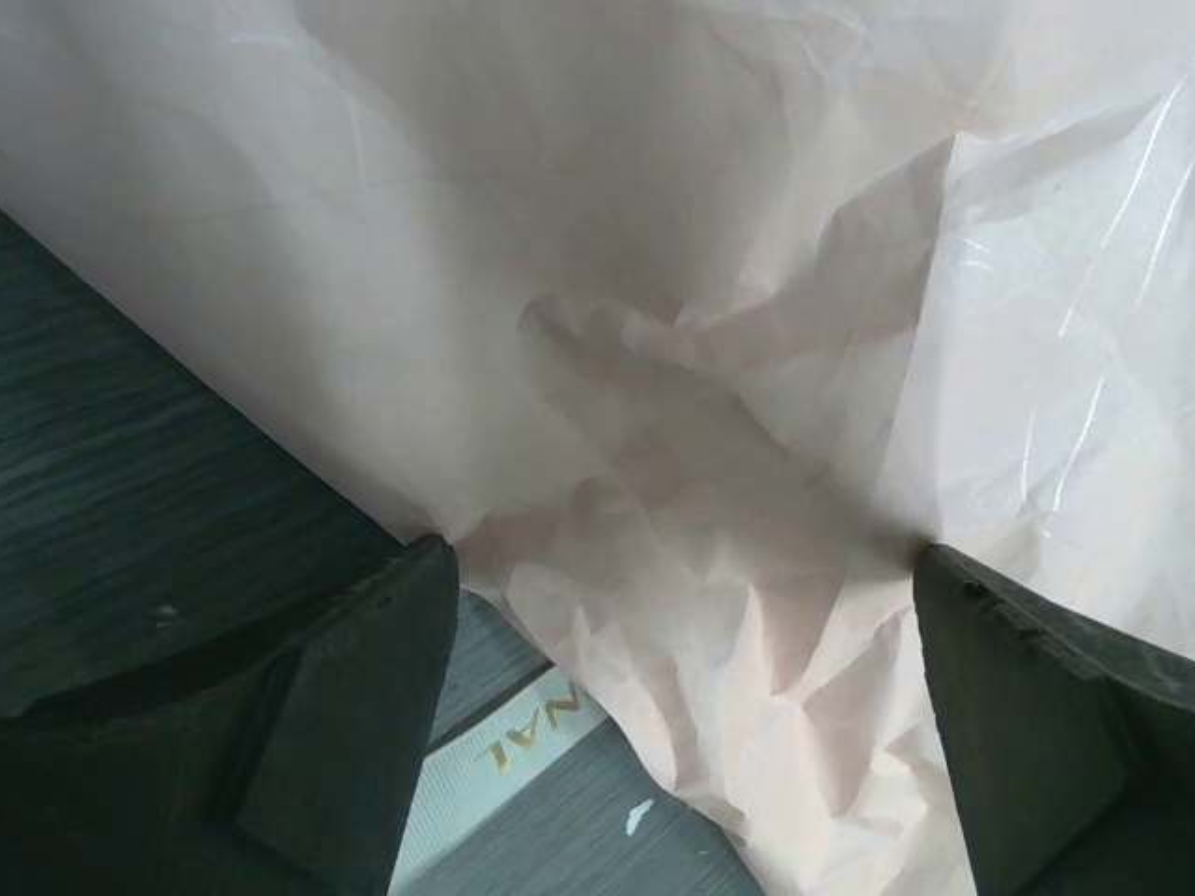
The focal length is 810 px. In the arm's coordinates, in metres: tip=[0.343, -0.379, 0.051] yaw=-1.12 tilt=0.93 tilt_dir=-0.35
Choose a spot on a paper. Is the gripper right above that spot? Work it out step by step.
Paper: pixel (719, 294)
Spot straight below the gripper: (680, 549)
Error right in the image ≈ -0.002 m
Error up in the image ≈ 0.047 m
Image right, in the arm's axes = (cos(yaw), sin(yaw)) = (cos(-1.12), sin(-1.12)) = (0.436, -0.900)
Image up, in the arm's axes = (-sin(yaw), cos(yaw)) = (0.900, 0.436)
Move = error right · image right + error up · image up = -0.002 · (0.436, -0.900) + 0.047 · (0.900, 0.436) = (0.041, 0.022) m
Target = tip + move = (0.343, -0.379) + (0.041, 0.022) = (0.384, -0.357) m
Distance to move = √(0.041² + 0.022²) = 0.047 m
Lined up (within 0.02 m)? 0.047 ≥ 0.02, so no
